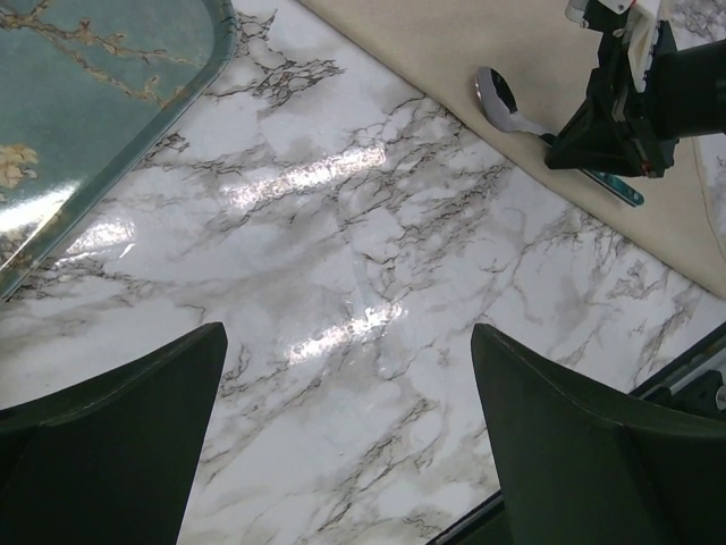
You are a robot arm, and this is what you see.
Compute the distance along the gripper's forward axis from the finger tips to the spoon near (497,101). A rough figure will do. Say it as you would aloud.
two hundred forty-nine millimetres
Ignoring left-right and up-down, how far ahead of the fingers along the gripper's pointing direction is the beige napkin near (435,42)? A rough figure will do. Say it as you would aloud.
two hundred eighty-six millimetres
Hey, is the tray near (99,74) within 160 millimetres of your fingertips right now?
no
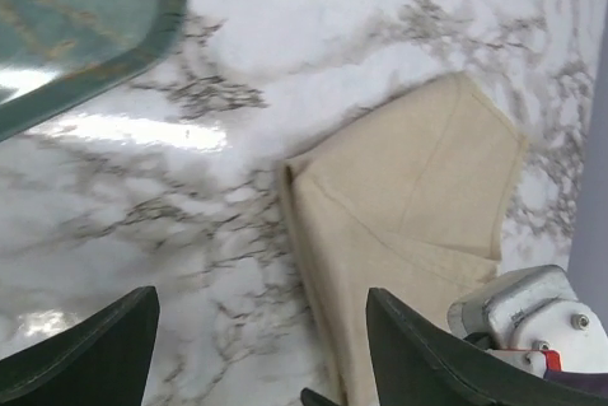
Compute the distance along the gripper's forward axis from the finger tips to the beige napkin near (396,205). A rough figure will do. Say it as you would aloud.
two hundred ten millimetres
